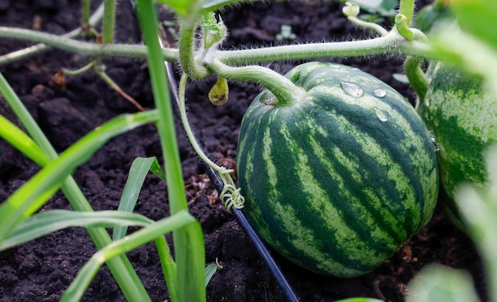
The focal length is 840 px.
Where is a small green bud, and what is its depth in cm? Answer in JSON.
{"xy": [219, 92], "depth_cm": 65.9}
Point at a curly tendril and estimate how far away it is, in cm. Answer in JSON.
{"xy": [224, 172], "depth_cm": 61.5}
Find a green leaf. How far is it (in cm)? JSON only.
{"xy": [132, 191], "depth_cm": 55.3}
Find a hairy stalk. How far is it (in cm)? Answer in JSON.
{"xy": [329, 51], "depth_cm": 62.5}
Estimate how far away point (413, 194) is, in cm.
59.3
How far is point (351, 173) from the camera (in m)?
0.578
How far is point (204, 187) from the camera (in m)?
0.727
